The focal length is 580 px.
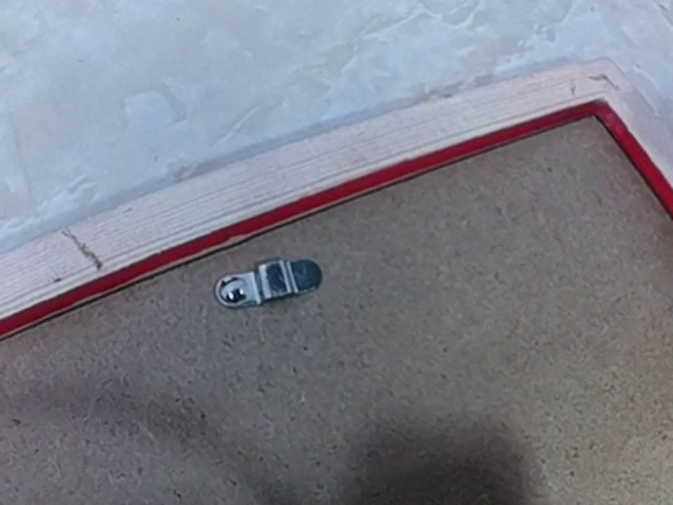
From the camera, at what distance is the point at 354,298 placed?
0.431ft

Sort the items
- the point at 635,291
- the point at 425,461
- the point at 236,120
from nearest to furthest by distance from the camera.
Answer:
the point at 425,461 < the point at 635,291 < the point at 236,120

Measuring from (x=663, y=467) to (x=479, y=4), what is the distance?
0.165 meters

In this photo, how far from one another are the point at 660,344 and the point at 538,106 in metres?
0.079

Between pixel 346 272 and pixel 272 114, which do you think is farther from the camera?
pixel 272 114

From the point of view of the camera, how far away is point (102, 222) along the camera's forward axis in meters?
0.133

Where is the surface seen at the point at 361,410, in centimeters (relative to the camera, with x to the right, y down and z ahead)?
(0.5, 3.3, 12.0)

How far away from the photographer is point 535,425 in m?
0.121

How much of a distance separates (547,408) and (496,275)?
0.035 metres

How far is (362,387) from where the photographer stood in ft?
0.401

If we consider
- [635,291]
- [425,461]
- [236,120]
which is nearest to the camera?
[425,461]

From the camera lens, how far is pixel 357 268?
0.135m

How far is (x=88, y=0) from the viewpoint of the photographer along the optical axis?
0.180 metres

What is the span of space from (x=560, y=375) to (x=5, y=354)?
128 millimetres

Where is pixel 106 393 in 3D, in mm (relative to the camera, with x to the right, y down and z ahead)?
(-50, 30, 116)

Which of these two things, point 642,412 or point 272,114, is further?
point 272,114

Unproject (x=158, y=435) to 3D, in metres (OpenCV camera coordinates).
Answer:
(-0.038, 0.037, 0.113)

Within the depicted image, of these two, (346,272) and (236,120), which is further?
(236,120)

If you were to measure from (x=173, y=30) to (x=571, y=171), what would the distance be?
0.131 m

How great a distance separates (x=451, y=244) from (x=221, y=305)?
0.057 metres

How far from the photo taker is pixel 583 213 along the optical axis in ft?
0.487

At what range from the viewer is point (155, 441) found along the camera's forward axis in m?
0.113

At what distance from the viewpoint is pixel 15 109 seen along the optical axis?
0.157m
